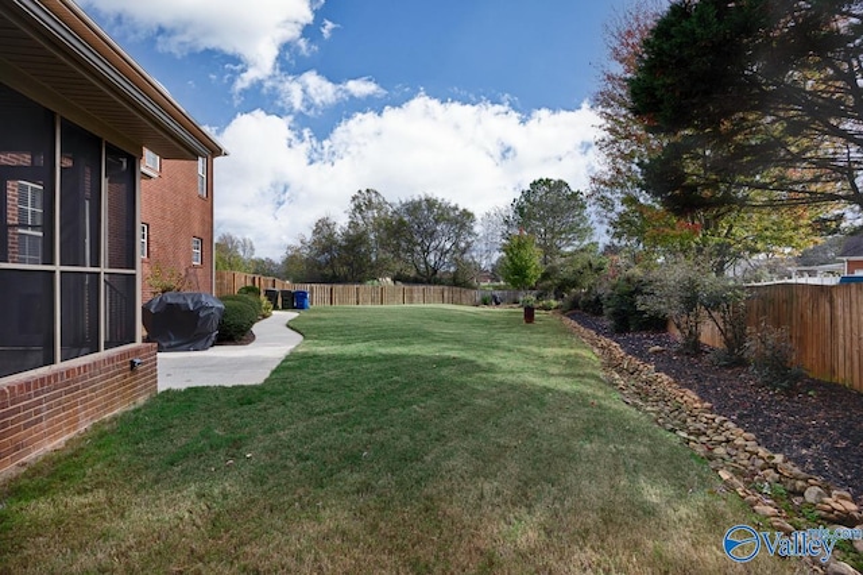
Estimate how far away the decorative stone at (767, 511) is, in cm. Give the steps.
Endpoints: (752, 508), (778, 513)
Physical span ≈ 16.8 cm
Span in pixels = √((778 − 752)² + (513 − 508)²) = 26 px
Focal length ≈ 440 px
Depth = focal length × physical span / span in pixels = 440 × 16.8 / 26 = 284.3 cm
